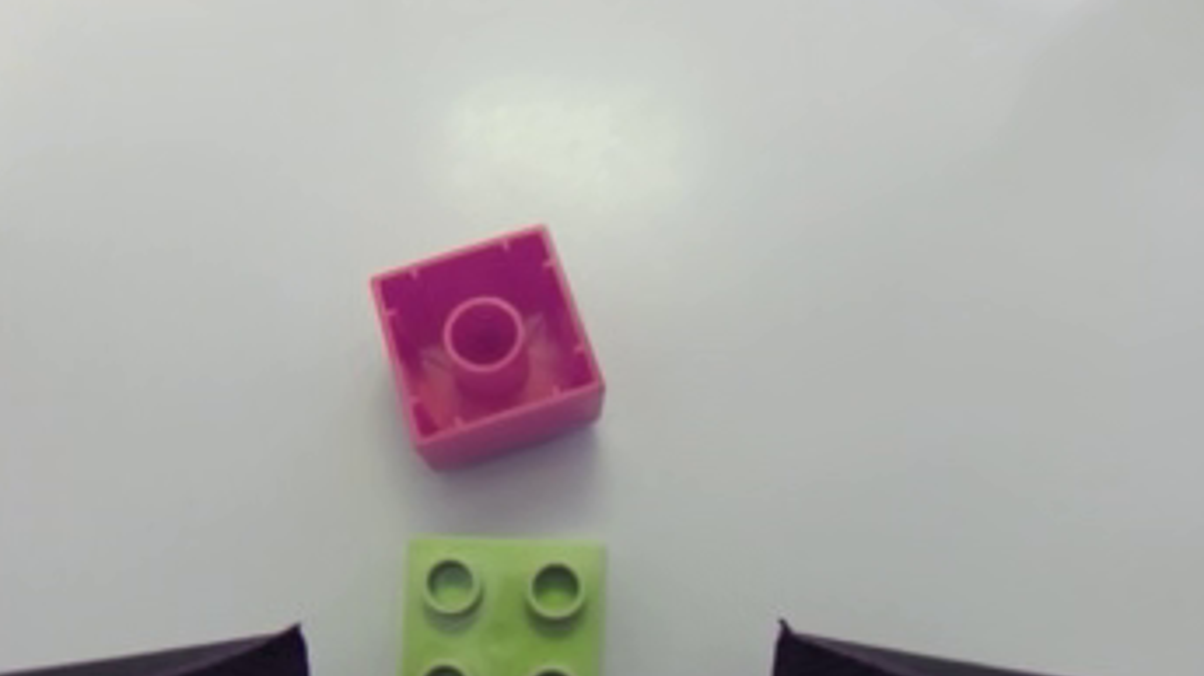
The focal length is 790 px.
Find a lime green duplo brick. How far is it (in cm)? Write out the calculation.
Position in the image: (505, 635)
Endpoints: (403, 634), (599, 641)
Span in the image = √((599 - 403)² + (641 - 634)²) = 196 px
True span ≈ 3.0 cm
Distance from the camera = focal length · true span / span in the image = 790 · 3.0 / 196 = 12.1 cm
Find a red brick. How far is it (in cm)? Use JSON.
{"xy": [488, 345], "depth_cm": 13.5}
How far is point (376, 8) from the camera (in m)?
0.175
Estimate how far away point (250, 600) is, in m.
0.141
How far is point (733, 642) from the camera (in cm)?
13.7
